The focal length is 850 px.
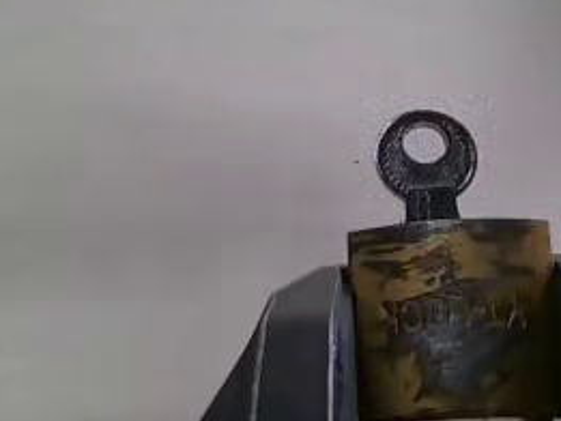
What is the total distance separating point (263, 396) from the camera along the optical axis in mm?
71

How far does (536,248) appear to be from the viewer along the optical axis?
3.68 inches

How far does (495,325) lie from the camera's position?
0.299 ft

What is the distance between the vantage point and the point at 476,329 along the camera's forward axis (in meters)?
0.09

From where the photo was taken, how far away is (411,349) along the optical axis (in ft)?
0.30

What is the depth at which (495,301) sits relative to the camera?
92 mm

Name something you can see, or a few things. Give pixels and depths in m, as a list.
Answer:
- brass padlock [450,318]: 0.092 m
- key [424,162]: 0.106 m
